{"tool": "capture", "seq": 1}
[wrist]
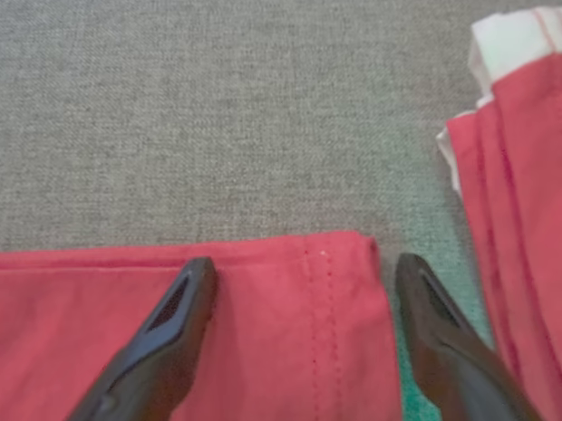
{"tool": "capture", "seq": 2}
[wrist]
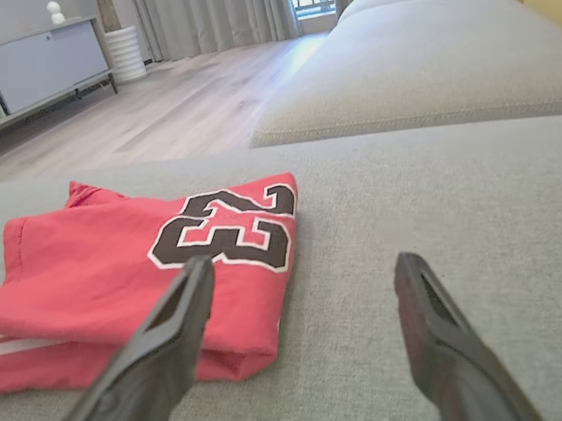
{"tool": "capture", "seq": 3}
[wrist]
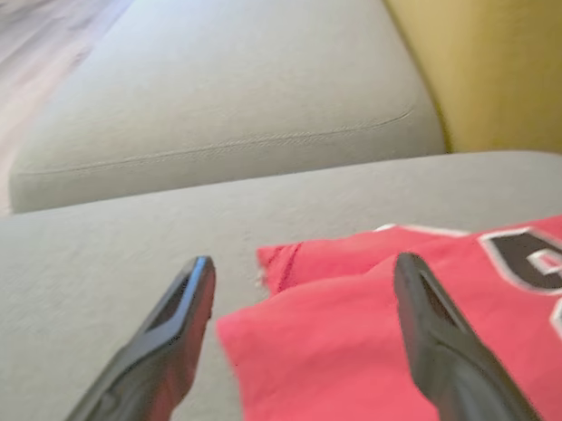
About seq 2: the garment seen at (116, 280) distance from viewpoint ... 241 mm
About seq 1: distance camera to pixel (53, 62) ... 144 mm
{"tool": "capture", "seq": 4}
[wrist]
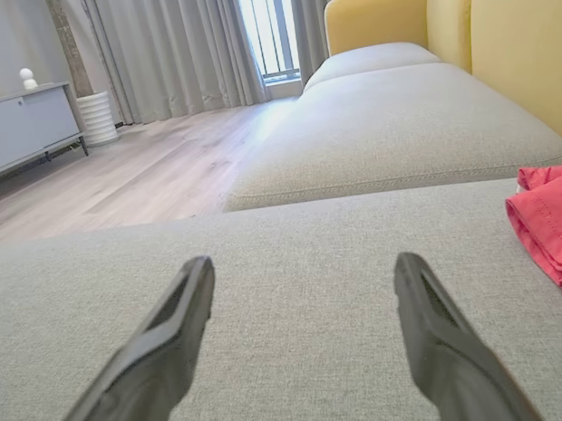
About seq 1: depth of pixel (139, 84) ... 137 mm
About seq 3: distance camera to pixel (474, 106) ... 470 mm
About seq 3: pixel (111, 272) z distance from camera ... 314 mm
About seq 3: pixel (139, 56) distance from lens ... 694 mm
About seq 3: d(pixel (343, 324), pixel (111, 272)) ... 189 mm
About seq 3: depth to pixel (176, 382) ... 81 mm
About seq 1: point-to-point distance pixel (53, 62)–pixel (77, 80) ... 12 mm
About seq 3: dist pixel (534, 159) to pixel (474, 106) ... 120 mm
